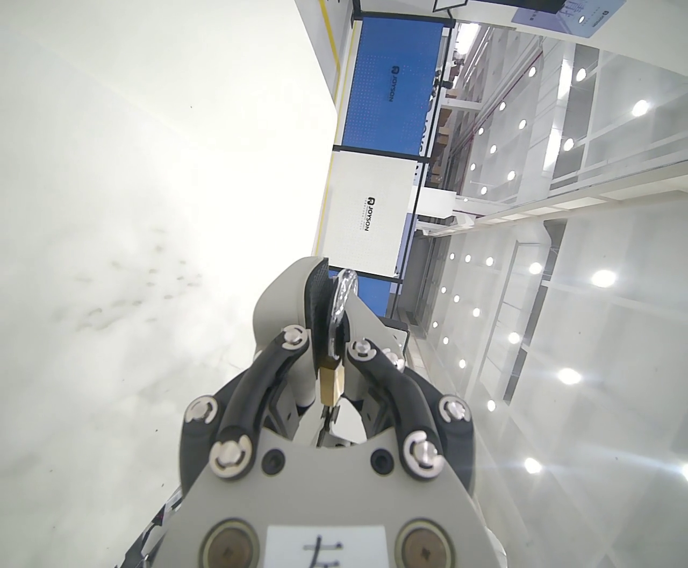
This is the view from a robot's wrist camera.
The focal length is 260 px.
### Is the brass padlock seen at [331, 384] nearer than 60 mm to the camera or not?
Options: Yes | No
No

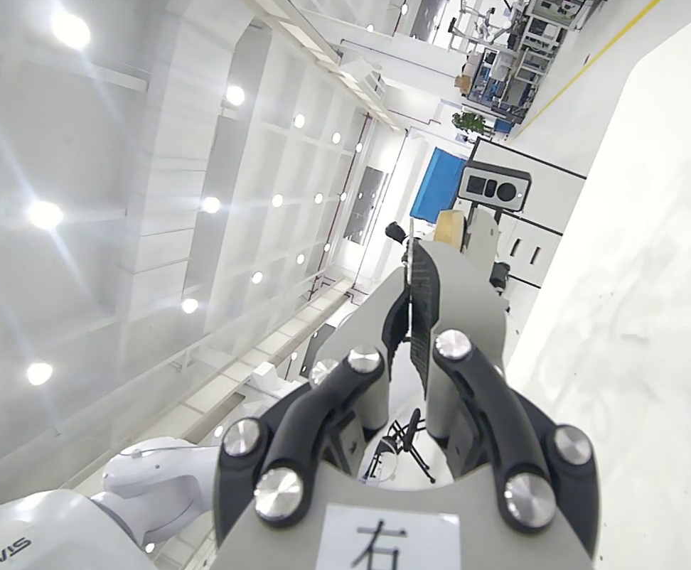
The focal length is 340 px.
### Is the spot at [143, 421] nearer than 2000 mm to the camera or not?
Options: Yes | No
No

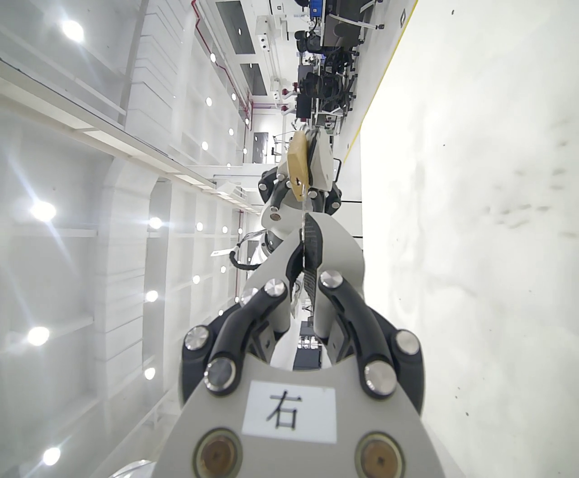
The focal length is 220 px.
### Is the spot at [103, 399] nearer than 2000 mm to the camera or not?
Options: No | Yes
No

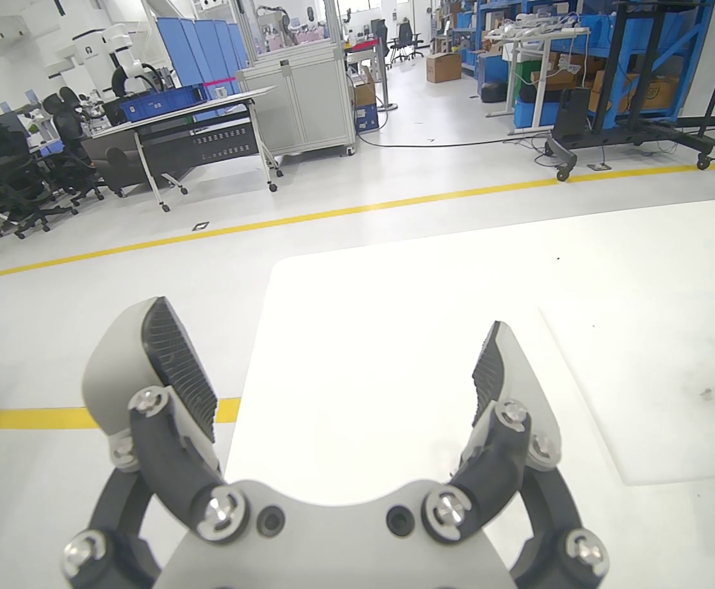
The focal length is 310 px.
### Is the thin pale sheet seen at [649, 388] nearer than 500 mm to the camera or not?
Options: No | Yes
Yes

